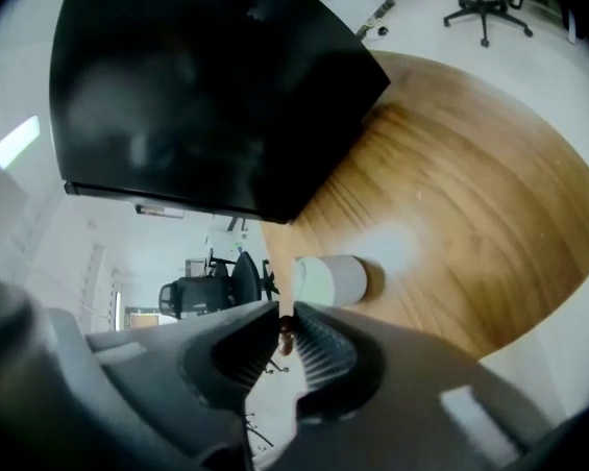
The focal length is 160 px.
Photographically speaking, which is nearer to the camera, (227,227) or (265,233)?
(265,233)

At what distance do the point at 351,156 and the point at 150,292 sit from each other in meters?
5.45

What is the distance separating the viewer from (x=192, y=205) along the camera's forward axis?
24.9 centimetres

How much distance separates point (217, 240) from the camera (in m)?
2.72

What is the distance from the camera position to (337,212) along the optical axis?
29.1cm

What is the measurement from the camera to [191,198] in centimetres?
23.5

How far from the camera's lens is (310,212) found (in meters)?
0.35

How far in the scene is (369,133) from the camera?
0.24 meters

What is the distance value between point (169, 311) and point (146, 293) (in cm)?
386.3

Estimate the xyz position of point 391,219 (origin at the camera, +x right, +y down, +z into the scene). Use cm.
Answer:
(14.3, -2.3, 21.3)

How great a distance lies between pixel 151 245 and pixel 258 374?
3.80 metres

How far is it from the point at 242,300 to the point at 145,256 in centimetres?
321.1

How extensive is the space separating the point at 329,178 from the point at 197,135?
248 millimetres

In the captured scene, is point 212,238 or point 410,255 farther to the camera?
point 212,238

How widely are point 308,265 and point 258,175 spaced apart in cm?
16.9

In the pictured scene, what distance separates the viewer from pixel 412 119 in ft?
0.58

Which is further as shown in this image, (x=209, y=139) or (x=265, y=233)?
(x=265, y=233)

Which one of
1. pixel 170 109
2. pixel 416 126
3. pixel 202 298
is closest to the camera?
pixel 170 109

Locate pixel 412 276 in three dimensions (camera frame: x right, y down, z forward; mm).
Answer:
(159, 56, 184)

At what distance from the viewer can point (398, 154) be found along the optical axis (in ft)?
0.66

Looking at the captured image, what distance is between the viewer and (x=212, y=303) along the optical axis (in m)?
1.36

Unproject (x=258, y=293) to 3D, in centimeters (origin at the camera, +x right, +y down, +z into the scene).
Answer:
(-28.7, 46.5, 119.3)

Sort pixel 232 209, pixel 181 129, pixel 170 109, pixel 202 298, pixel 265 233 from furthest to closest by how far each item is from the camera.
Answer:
pixel 202 298, pixel 265 233, pixel 232 209, pixel 181 129, pixel 170 109
